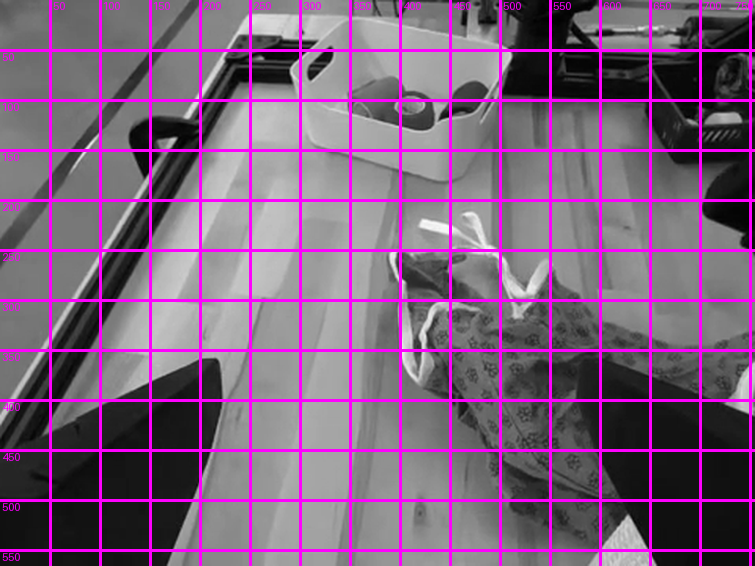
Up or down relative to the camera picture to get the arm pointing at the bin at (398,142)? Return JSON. {"result": "up"}
